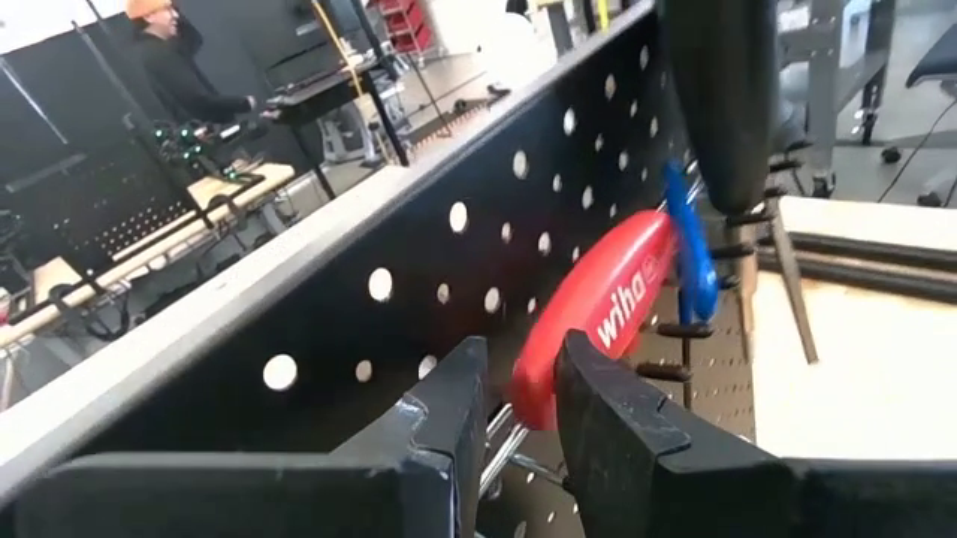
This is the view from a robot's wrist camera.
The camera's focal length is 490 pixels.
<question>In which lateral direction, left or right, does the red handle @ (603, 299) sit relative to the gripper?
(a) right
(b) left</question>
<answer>a</answer>
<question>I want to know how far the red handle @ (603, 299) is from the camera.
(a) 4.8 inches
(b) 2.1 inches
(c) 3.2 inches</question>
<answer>a</answer>
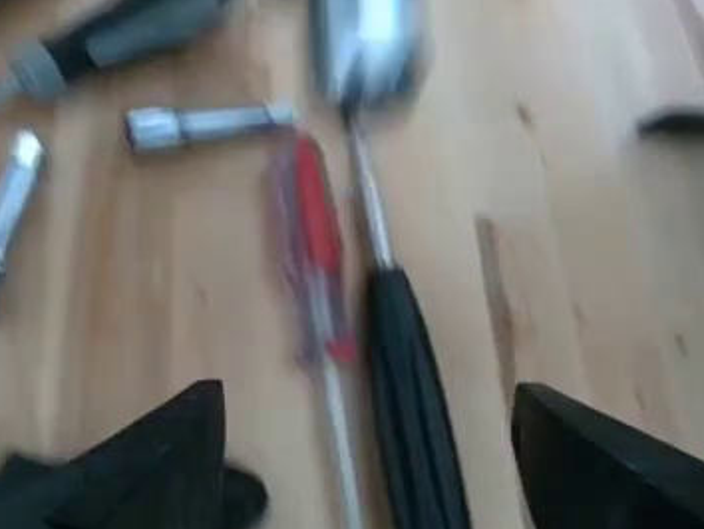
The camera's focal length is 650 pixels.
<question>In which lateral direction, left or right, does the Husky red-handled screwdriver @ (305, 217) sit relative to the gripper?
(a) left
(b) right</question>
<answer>a</answer>
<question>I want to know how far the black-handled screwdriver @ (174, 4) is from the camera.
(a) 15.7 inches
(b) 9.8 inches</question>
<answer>b</answer>
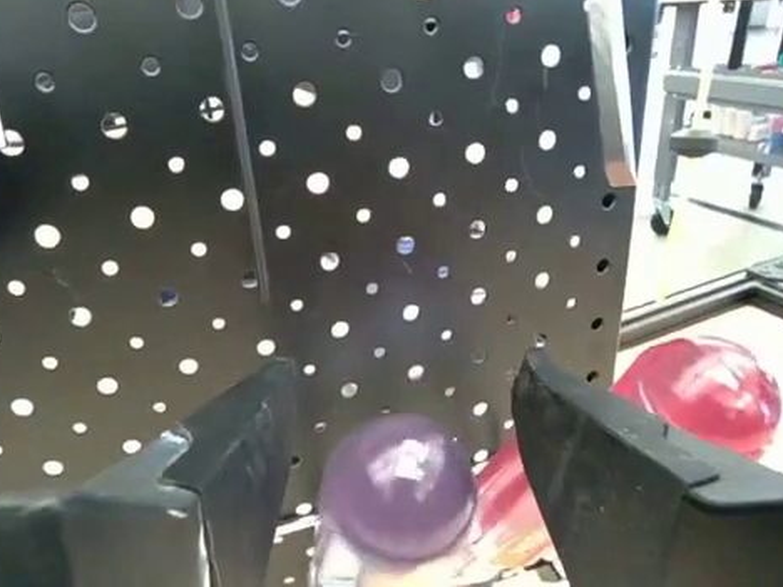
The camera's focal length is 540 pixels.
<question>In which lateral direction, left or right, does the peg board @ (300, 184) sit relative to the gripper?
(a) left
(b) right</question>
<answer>a</answer>
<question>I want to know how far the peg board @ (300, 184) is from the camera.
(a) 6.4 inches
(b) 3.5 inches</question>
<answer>a</answer>
